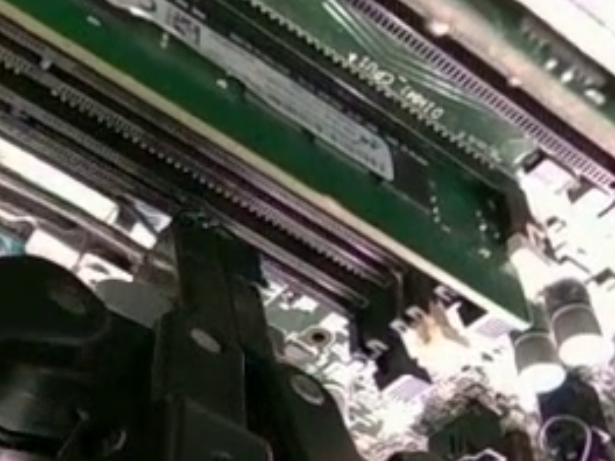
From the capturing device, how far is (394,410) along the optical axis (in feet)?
0.646

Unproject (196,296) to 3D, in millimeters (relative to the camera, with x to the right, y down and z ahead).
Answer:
(-15, 9, 128)

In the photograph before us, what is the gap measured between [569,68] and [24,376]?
0.065 meters

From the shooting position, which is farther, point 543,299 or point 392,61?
point 543,299

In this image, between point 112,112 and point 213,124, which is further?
point 112,112

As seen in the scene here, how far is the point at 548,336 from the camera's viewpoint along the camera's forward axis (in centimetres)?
18.0

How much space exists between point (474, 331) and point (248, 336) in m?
0.047

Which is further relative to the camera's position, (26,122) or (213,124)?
(26,122)

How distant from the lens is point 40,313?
0.103 m

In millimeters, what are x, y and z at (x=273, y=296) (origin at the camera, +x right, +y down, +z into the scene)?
(-6, 13, 176)

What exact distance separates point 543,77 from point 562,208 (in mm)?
102

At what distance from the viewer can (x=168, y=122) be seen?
0.472ft

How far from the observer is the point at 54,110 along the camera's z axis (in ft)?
0.474

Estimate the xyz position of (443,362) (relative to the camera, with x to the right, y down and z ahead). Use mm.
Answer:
(22, 22, 160)

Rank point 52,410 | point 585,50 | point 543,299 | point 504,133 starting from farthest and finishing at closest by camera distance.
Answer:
1. point 543,299
2. point 504,133
3. point 52,410
4. point 585,50

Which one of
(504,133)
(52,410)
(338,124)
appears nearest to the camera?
(52,410)

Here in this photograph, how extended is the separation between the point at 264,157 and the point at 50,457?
4.5cm

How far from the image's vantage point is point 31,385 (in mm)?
101

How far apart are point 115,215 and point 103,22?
0.054 m

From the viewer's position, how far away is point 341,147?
129 millimetres

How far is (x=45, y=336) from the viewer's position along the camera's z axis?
10.0 centimetres

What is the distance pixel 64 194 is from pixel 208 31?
46mm

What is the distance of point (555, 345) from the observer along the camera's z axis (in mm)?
177
